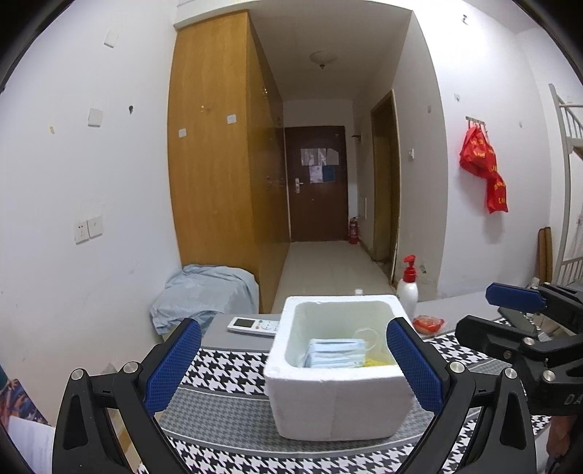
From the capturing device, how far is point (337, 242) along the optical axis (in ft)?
12.72

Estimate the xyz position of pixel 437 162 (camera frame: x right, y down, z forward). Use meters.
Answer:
(0.998, -0.635, 1.222)

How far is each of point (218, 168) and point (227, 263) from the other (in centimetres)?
64.5

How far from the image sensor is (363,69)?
6.530 ft

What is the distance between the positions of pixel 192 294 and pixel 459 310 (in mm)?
1287

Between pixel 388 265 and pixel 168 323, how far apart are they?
8.392 ft

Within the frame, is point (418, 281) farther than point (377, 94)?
No

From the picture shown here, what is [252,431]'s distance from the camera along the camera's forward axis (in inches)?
10.48

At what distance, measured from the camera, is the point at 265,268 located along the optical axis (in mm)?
1762

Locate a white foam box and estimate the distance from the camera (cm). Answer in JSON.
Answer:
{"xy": [339, 405], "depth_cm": 20.4}

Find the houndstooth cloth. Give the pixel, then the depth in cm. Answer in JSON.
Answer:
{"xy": [226, 368], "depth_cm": 40.7}

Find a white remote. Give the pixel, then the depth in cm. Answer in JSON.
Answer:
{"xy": [253, 325], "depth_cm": 52.8}

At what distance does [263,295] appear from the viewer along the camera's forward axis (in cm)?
166.8

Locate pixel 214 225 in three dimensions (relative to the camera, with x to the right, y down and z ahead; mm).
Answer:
(-524, -192, 1429)

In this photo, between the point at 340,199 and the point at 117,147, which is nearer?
the point at 117,147

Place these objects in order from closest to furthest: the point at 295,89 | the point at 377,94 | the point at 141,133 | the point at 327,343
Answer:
the point at 327,343, the point at 141,133, the point at 377,94, the point at 295,89

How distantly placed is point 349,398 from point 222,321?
45.3 cm

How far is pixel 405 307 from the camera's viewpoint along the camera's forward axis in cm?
40.5

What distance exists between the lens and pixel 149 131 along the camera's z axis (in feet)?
3.38

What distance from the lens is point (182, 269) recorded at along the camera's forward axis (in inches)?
60.20
